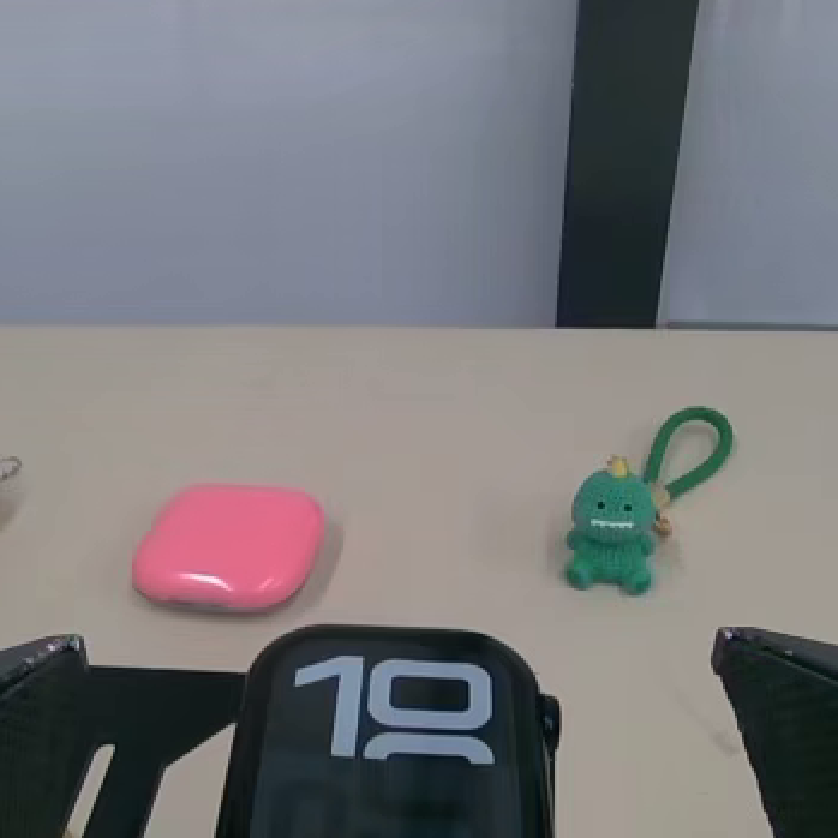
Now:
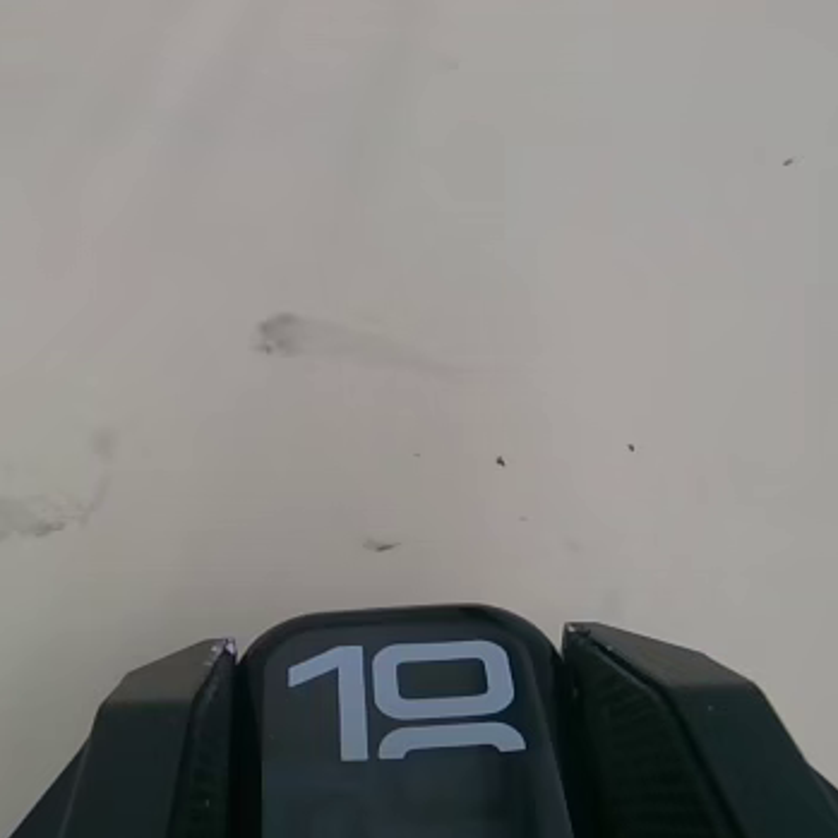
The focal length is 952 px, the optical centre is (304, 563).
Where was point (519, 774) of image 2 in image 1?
on the gripper
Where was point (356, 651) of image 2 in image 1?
moved
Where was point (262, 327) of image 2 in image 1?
out of view
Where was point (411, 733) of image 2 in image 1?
moved
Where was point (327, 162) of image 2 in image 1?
out of view
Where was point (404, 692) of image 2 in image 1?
moved
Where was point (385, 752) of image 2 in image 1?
moved
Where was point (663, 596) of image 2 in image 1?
out of view
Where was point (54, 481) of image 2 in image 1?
out of view
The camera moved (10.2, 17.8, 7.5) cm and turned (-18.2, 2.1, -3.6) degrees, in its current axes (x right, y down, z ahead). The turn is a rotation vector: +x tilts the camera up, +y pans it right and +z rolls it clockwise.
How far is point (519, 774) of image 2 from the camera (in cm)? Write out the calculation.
Match in image 1: it moves with the camera, so can't triangulate
Depth ≈ 8.6 cm
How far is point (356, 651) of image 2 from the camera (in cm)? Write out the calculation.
Match in image 1: it moved, so can't triangulate
Depth ≈ 9.6 cm
